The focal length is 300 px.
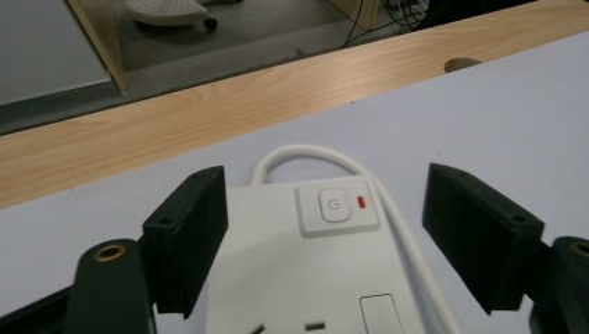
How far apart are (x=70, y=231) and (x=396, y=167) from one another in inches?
7.80

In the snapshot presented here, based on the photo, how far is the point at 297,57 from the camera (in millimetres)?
1383

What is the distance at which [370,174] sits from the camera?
0.185 metres

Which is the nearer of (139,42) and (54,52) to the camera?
(54,52)

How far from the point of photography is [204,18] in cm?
146.9

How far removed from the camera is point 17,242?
0.544 ft

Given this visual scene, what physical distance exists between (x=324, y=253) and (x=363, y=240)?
0.77 inches

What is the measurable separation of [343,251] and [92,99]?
4.549ft

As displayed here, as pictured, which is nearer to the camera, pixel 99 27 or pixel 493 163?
pixel 493 163

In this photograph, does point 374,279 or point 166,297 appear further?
point 374,279

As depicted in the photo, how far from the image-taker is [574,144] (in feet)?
0.684

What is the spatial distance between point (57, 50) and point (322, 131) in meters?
1.224

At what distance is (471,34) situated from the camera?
1.089 ft

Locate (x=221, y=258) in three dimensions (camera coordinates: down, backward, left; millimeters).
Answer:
(40, -133, 32)

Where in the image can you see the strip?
[299,279]

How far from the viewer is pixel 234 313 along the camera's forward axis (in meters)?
0.119

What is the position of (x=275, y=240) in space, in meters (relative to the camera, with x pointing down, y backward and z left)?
(0.033, -0.138, 0.009)

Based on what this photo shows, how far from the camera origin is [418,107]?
23.0cm
